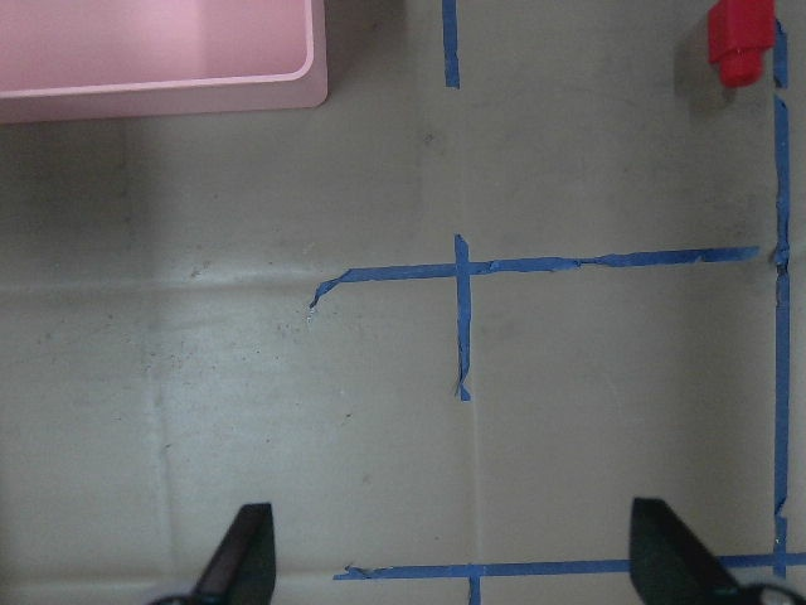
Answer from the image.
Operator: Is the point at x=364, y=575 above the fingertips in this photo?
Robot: no
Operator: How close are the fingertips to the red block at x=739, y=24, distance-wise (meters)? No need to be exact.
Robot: 0.40
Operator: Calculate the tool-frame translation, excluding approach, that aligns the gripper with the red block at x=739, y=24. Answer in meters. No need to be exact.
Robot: right: 0.21, then up: 0.22
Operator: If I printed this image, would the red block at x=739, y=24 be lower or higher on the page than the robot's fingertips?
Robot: higher
